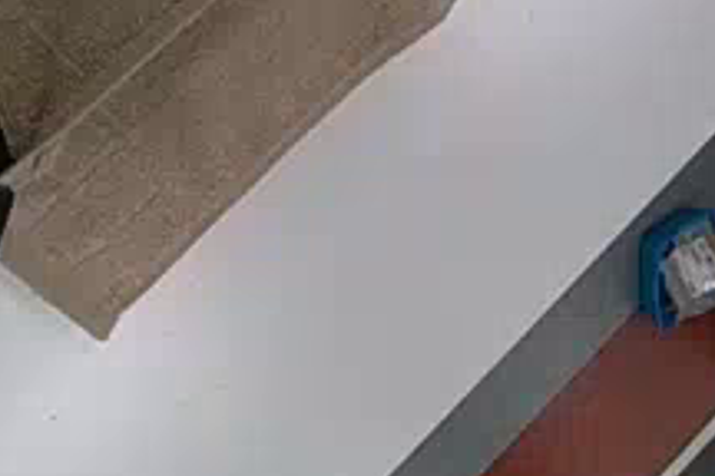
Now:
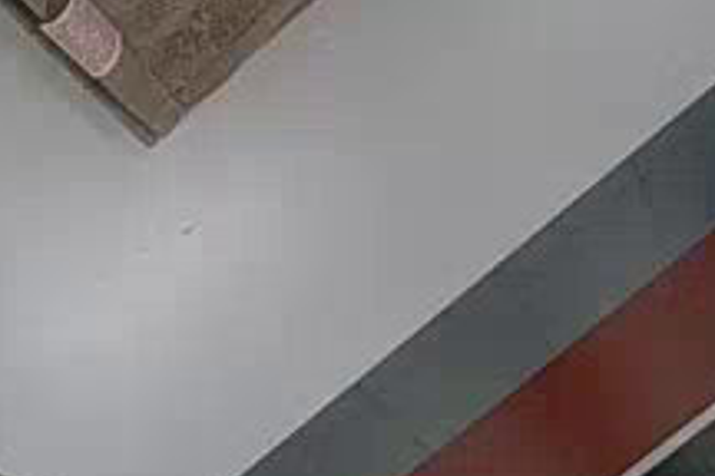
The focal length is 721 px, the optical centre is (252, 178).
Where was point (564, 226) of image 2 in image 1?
hidden
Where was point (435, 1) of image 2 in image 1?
[412, 179]
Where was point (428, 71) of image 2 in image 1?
[409, 234]
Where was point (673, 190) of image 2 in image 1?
[587, 285]
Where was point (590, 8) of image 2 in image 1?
[530, 173]
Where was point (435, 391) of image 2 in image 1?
out of view
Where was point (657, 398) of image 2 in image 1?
out of view
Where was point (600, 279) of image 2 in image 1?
[532, 375]
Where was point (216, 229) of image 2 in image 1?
[240, 382]
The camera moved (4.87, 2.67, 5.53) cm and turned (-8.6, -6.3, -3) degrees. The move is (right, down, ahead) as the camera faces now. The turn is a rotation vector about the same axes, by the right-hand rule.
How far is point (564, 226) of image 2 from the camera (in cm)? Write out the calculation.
Same point in image 1: hidden, so can't triangulate
Depth: about 169.4 cm
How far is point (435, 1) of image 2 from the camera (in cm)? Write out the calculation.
Same point in image 1: (412, 179)
Lens distortion: small
With the camera's turn undone = (412, 179) rotated by (8.6, 6.3, 3) degrees = (503, 79)
Shift in y = 79 - 1 = 78 px
Pixels from centre = 79 - 178 = -99 px
Depth = (focal length * move down - pixels from centre * move ahead) / shift = (721 * 2.67 - (-99) * 5.53) / 78 = (1925.07 - (-547.47)) / 78 = 2472.54 / 78 = 31.7 cm
